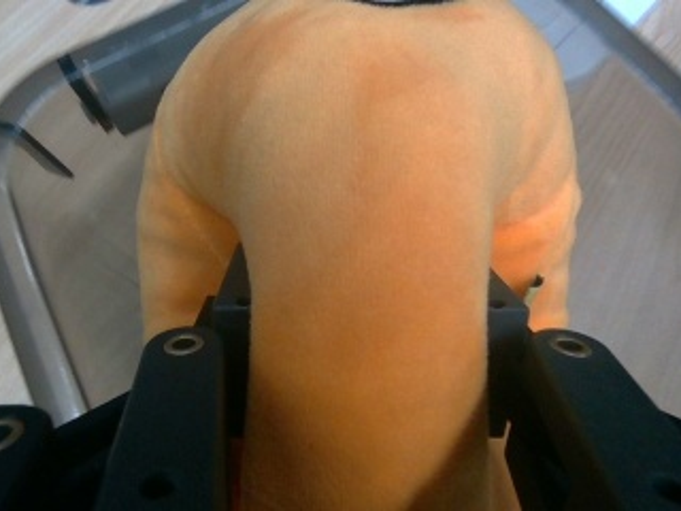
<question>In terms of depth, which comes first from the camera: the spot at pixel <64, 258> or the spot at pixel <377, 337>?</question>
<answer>The spot at pixel <377, 337>.</answer>
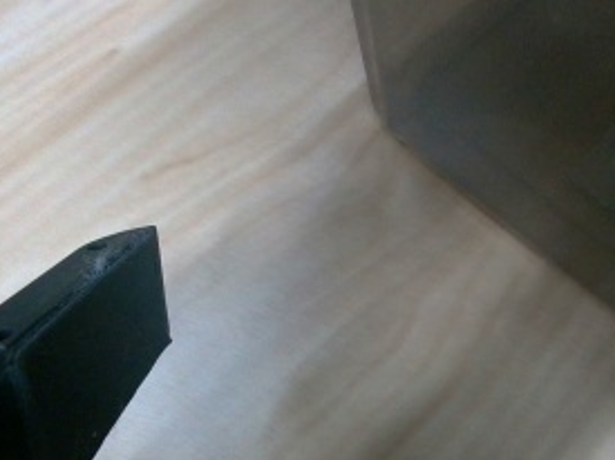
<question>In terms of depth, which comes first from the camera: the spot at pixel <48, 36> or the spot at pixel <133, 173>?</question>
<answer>The spot at pixel <133, 173>.</answer>
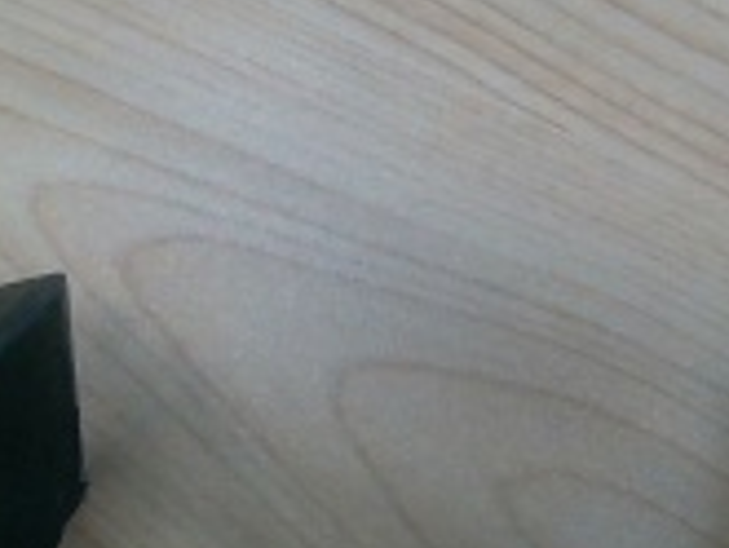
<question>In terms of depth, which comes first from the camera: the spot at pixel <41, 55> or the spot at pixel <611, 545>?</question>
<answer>The spot at pixel <611, 545>.</answer>
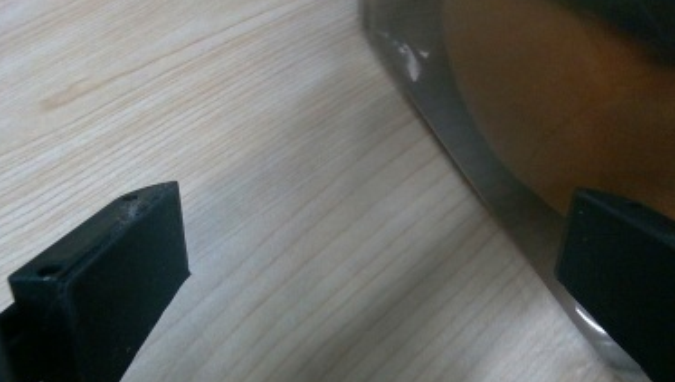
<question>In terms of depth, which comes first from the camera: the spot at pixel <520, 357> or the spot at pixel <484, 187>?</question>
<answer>The spot at pixel <520, 357>.</answer>
